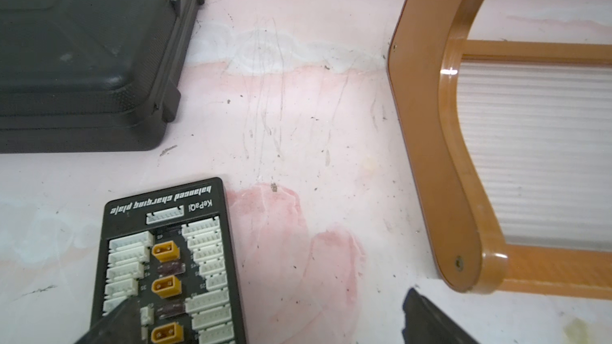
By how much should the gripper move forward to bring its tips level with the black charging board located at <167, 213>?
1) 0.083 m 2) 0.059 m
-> 2) 0.059 m
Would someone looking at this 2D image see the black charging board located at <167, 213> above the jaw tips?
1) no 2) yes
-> 2) yes
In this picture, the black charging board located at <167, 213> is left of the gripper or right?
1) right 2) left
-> 2) left
